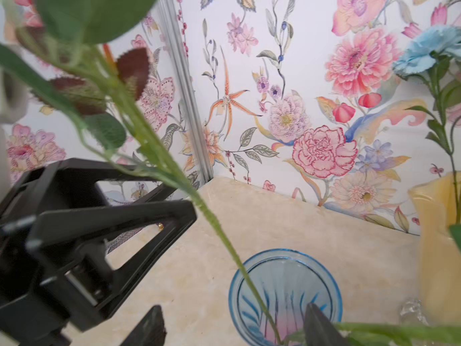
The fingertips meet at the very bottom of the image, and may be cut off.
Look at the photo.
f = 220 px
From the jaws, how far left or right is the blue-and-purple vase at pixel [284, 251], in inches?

right by 2.1 inches

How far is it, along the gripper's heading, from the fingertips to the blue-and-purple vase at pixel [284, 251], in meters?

~0.122 meters

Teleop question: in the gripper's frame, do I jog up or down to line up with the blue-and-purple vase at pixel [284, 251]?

down

